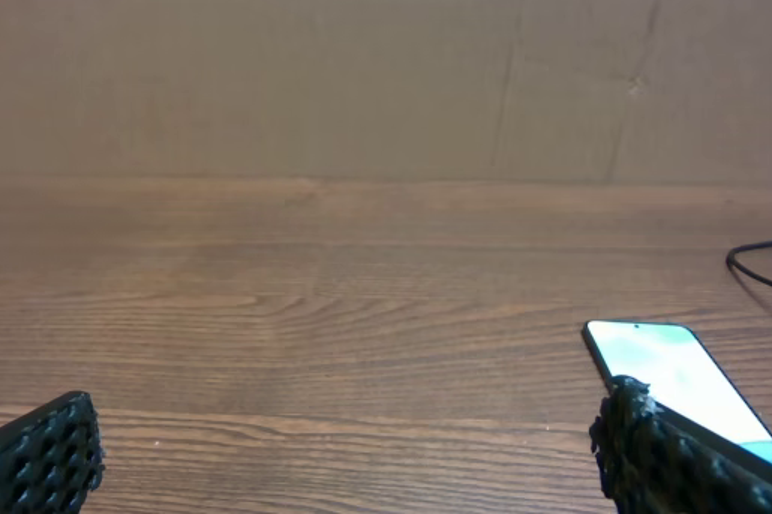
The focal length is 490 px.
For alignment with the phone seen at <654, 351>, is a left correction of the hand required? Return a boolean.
False
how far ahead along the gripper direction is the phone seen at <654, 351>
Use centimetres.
19
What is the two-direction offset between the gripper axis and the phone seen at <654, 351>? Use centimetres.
right: 22, down: 14
